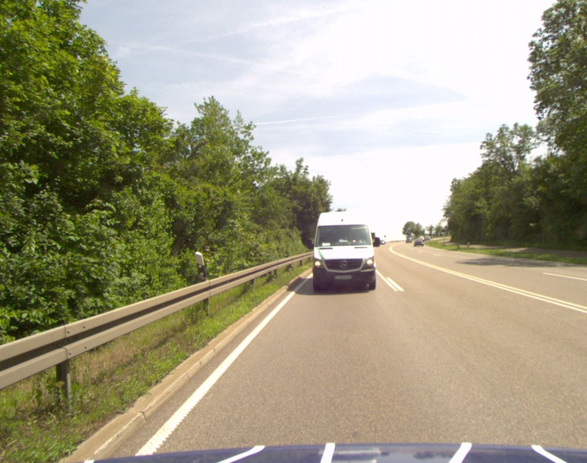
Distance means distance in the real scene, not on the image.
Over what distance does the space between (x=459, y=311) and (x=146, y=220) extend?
27.5ft

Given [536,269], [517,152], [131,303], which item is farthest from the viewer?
[517,152]

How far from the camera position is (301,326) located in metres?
7.79

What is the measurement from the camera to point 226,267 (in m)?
15.5

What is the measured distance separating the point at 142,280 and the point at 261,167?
1493 cm

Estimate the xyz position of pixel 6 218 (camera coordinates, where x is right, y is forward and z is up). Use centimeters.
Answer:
(-436, 668, 18)

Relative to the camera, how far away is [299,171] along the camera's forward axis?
43316mm

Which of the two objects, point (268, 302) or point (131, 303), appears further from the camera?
point (268, 302)

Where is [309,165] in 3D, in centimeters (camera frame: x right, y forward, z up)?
(191, 4223, 680)

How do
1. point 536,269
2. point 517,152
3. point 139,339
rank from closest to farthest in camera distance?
1. point 139,339
2. point 536,269
3. point 517,152

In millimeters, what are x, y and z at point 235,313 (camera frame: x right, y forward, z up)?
(-1251, 9231, -1862)

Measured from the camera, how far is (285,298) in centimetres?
1182

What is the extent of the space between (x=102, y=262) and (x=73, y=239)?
602 mm

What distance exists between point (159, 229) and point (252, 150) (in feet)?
38.9

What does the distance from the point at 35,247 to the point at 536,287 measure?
13114 mm

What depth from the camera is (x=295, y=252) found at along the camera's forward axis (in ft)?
104

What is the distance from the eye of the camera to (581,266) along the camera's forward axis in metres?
18.5

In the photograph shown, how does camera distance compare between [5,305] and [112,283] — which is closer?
[5,305]

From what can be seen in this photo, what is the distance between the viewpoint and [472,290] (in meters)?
12.0

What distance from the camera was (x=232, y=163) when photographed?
21.5 metres

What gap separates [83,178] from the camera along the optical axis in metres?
9.65

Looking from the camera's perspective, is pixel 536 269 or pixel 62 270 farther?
pixel 536 269

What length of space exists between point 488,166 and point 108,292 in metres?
54.2
